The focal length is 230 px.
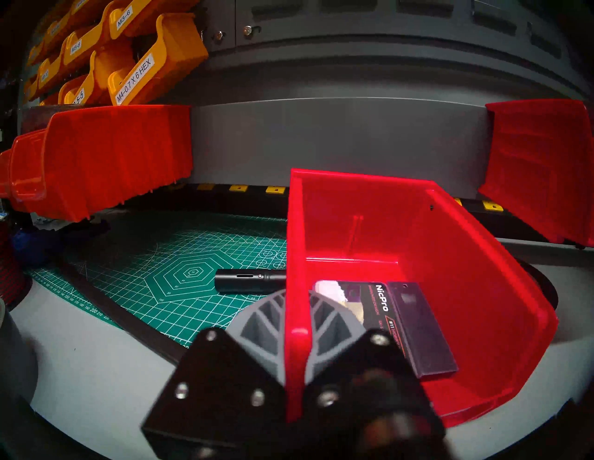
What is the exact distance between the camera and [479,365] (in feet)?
0.33

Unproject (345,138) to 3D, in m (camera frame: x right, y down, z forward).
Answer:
(0.043, -0.081, 0.191)

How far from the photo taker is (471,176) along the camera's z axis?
17.8 centimetres

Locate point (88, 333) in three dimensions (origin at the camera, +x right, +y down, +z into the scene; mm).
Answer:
(-159, 79, 140)

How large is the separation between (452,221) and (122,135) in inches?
9.57

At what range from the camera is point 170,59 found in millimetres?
157

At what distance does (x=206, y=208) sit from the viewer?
0.38 meters

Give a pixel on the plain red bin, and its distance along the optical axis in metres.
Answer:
(476, 297), 0.111 metres

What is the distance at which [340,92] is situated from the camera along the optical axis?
0.21 metres

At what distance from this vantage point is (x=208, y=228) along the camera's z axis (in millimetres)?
326

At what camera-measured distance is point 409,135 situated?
17.8cm

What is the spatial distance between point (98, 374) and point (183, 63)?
0.25 m

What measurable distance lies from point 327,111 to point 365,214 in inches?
3.72

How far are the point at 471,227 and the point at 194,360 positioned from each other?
15.5 centimetres

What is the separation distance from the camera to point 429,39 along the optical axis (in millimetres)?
170

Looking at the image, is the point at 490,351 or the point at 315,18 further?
the point at 315,18

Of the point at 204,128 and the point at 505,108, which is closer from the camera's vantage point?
the point at 505,108
